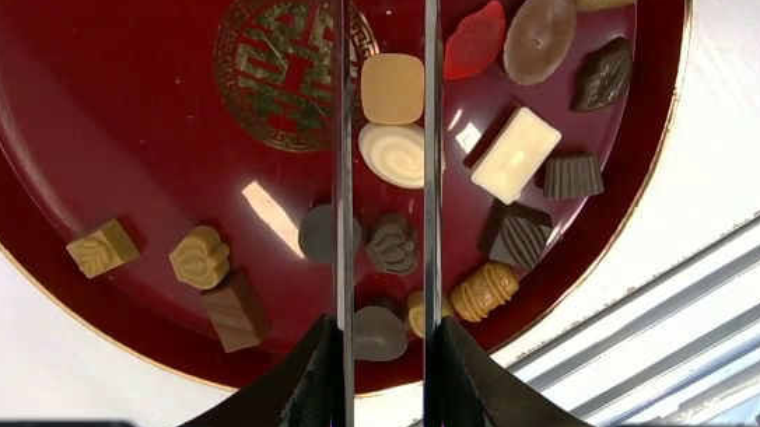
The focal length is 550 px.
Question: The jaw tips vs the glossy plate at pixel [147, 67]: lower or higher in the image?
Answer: lower

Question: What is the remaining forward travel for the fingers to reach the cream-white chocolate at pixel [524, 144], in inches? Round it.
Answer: 4

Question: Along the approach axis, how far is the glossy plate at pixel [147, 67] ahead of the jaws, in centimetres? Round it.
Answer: 13

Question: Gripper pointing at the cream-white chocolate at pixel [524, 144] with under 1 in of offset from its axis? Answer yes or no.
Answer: no

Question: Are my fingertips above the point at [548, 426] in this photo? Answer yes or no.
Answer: yes

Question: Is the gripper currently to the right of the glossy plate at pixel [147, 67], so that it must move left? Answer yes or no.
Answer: yes

